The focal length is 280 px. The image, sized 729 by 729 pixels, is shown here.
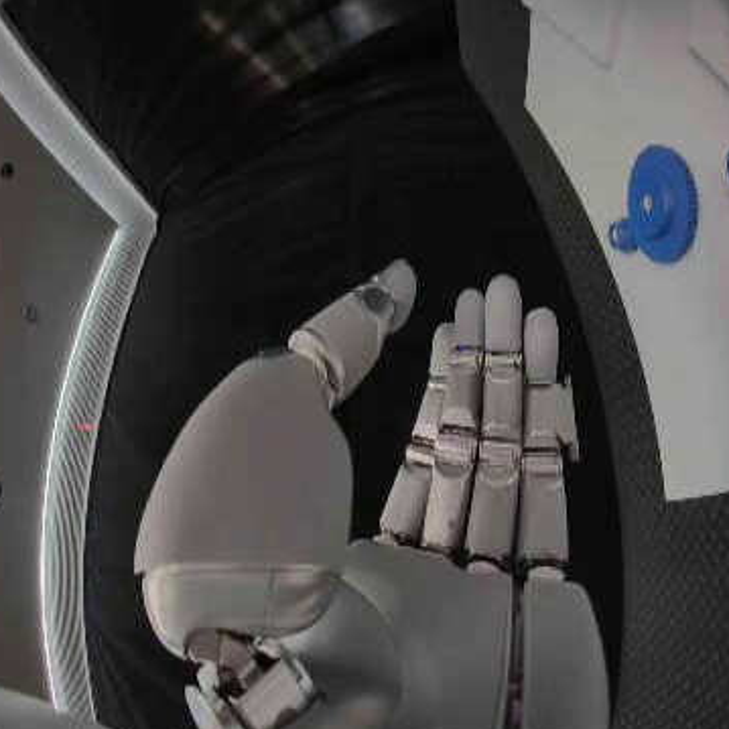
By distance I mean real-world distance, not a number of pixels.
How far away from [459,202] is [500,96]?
0.35 meters

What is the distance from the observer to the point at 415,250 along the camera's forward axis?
71.7cm

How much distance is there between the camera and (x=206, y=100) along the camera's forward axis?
0.93 m

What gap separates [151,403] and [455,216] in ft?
4.03

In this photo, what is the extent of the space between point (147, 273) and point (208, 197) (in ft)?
1.64

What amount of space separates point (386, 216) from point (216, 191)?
3.236 feet

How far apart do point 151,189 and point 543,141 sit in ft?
6.34

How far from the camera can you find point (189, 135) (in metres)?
1.06

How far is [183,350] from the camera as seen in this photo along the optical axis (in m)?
0.93

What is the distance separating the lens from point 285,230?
36.06 inches

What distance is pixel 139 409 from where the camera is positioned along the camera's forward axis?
946 mm

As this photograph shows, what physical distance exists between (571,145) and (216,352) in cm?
98.3

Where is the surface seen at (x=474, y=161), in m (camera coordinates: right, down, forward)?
(0.337, -0.508, 0.736)

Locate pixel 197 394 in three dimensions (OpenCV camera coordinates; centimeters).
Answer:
(-56.4, 7.6, 83.2)

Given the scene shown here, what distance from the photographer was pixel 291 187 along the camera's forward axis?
0.98m

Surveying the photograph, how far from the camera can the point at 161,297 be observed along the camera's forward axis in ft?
3.62

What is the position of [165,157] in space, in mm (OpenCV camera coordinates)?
(-1076, -921, 1120)

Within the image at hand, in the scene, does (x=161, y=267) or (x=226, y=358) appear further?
(x=161, y=267)

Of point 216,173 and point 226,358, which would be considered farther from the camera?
point 216,173

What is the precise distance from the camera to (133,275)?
4.058 feet
